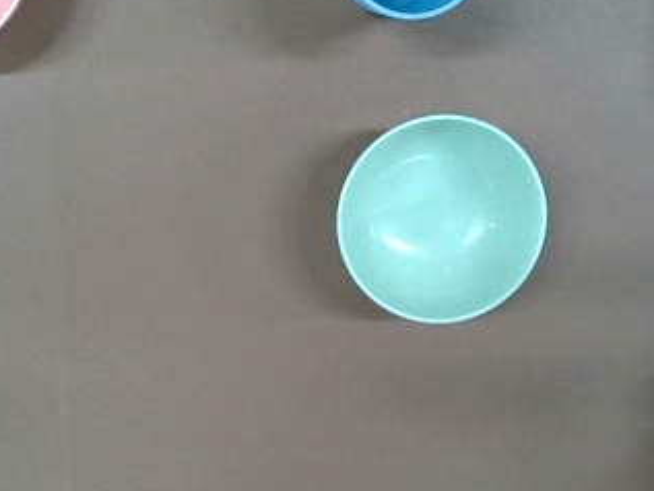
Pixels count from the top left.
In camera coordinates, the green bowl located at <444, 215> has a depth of 56.7 cm.
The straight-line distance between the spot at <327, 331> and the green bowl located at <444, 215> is 11.8 cm.
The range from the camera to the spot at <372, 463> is 60.1 cm.
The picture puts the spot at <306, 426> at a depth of 59.2 cm.
